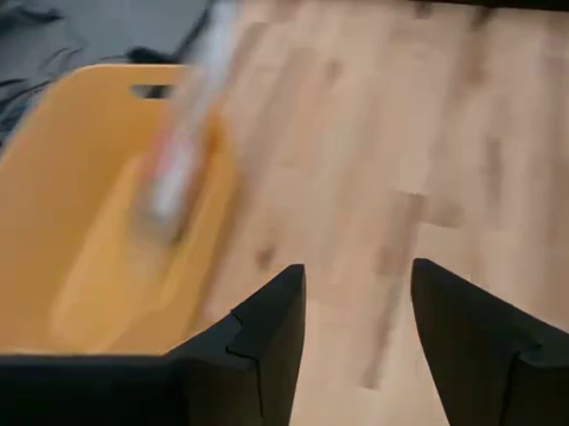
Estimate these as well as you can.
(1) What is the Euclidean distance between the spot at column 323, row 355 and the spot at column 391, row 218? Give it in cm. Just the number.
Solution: 15.4
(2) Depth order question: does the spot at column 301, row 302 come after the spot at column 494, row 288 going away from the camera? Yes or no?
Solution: No
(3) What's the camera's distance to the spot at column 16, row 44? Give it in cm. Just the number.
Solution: 239.7
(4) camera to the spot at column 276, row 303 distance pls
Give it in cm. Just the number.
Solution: 7.9
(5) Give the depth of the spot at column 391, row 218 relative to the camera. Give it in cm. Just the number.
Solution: 39.3
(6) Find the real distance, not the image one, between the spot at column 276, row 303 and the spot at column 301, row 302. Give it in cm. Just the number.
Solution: 2.1
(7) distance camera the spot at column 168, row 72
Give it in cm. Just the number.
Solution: 39.5
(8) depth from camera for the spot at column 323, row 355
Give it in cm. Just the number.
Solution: 34.3
